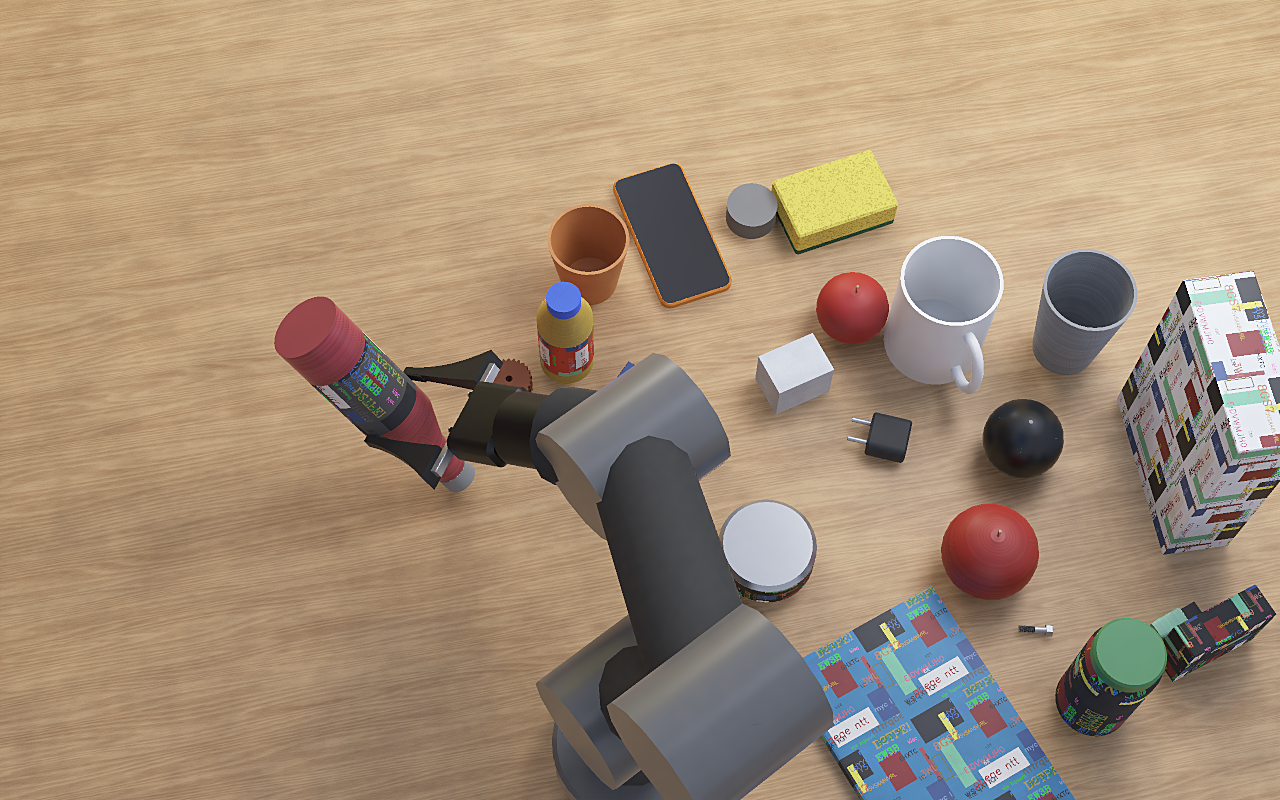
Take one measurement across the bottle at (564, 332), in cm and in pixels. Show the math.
Real size ≈ 4.7 cm
Endpoints: (538, 334), (592, 331)
Size in pixels = √((592 - 538)² + (334 - 331)²) = 54 px
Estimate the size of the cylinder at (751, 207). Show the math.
Real size ≈ 5.4 cm
Endpoints: (751, 183), (751, 238)
Size in pixels = 238 - 183 = 55 px
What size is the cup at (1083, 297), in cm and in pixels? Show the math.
Real size ≈ 11.6 cm
Endpoints: (1035, 356), (1116, 258)
Size in pixels = √((1116 - 1035)² + (356 - 258)²) = 127 px
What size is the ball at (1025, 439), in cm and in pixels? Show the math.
Real size ≈ 6.8 cm
Endpoints: (983, 439), (1063, 439)
Size in pixels = 1063 - 983 = 80 px
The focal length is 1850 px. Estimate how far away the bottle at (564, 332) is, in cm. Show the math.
Distance = focal length · real size / size in pixels = 1850 · 4.7 / 54 = 161.0 cm
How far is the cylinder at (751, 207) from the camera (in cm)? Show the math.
Distance = focal length · real size / size in pixels = 1850 · 5.4 / 55 = 181.6 cm
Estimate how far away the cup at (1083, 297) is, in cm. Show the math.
Distance = focal length · real size / size in pixels = 1850 · 11.6 / 127 = 169.0 cm
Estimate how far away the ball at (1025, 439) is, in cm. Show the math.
Distance = focal length · real size / size in pixels = 1850 · 6.8 / 80 = 157.2 cm
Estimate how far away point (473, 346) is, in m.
1.708
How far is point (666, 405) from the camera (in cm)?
135.2
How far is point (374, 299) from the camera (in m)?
1.728
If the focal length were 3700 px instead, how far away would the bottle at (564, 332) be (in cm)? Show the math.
Distance = focal length · real size / size in pixels = 3700 · 4.7 / 54 = 322.0 cm
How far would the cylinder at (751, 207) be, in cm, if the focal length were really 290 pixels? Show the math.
Distance = focal length · real size / size in pixels = 290 · 5.4 / 55 = 28.5 cm
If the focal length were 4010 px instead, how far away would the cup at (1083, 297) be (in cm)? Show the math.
Distance = focal length · real size / size in pixels = 4010 · 11.6 / 127 = 366.3 cm
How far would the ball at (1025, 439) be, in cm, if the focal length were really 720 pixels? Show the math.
Distance = focal length · real size / size in pixels = 720 · 6.8 / 80 = 61.2 cm
